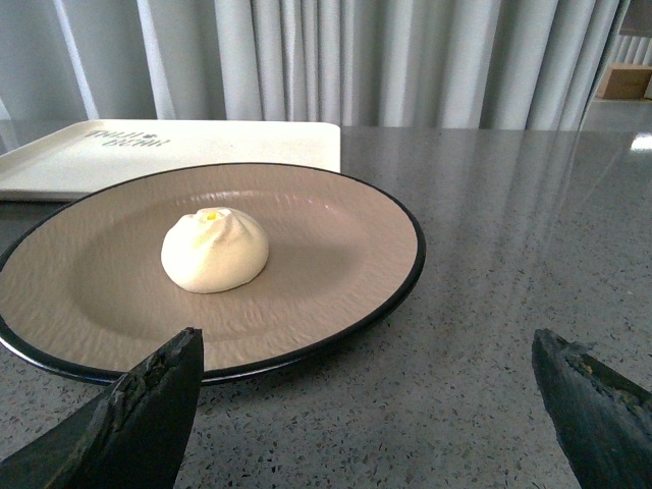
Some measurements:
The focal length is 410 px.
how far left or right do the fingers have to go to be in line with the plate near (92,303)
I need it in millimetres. left by 131
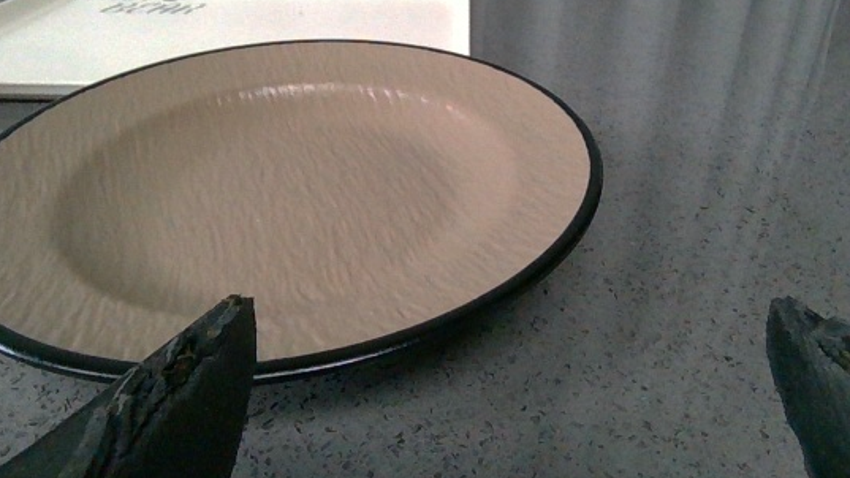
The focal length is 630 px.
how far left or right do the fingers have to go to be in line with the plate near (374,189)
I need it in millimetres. left by 39
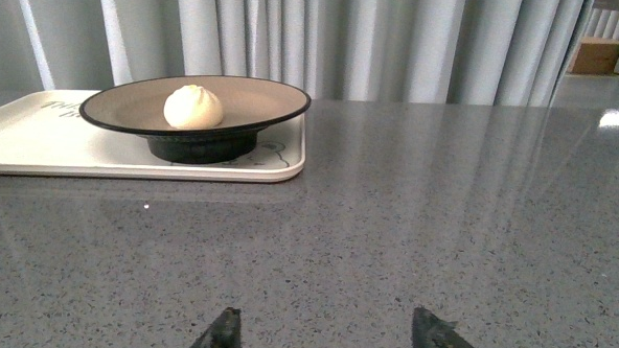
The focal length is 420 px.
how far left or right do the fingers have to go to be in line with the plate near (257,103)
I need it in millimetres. left by 40
